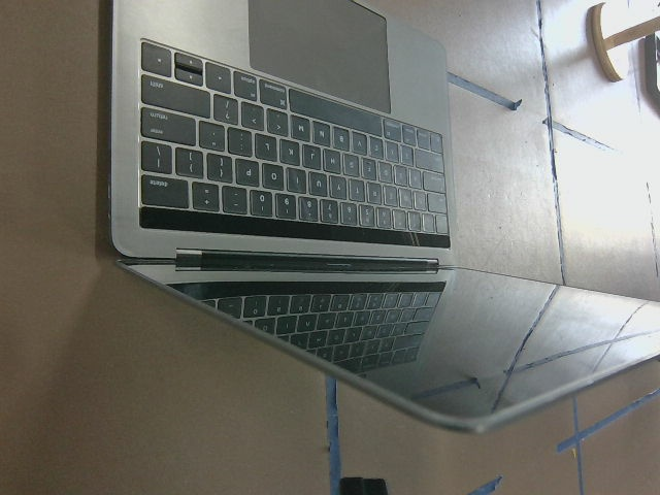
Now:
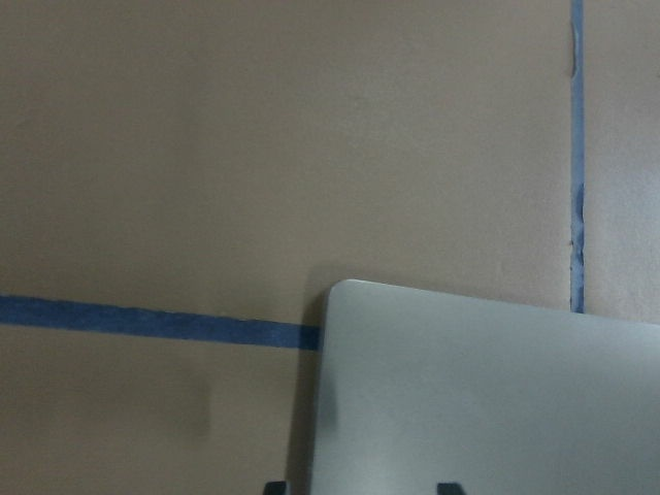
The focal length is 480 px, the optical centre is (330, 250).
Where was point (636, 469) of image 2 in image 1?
[360, 92]
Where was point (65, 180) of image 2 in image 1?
out of view
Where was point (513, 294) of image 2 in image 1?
out of view
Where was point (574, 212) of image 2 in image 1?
out of view
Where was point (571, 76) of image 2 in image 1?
out of view
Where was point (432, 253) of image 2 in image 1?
out of view
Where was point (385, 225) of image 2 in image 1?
out of view
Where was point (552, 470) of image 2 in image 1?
[300, 71]
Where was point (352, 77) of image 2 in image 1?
out of view
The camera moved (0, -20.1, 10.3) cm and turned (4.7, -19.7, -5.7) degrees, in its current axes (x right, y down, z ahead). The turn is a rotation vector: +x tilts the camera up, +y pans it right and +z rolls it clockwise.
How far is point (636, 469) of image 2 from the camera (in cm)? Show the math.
In image 1: (360, 92)
Lens distortion: small
Corrected for the turn = (360, 92) rotated by (-4.7, 19.7, 5.7) degrees = (549, 135)
Shift in y = 135 - 469 = -334 px
Pixels from centre = 135 - 250 = -115 px
Depth = (focal length * move down - pixels from centre * move ahead) / shift = (480 * (-20.1) - (-115) * 10.3) / (-334) = (-9648 - (-1184.5)) / (-334) = -8463.5 / (-334) = 25.3 cm
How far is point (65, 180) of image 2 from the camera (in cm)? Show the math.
In image 1: out of view, so can't triangulate
Estimated depth: about 17.1 cm
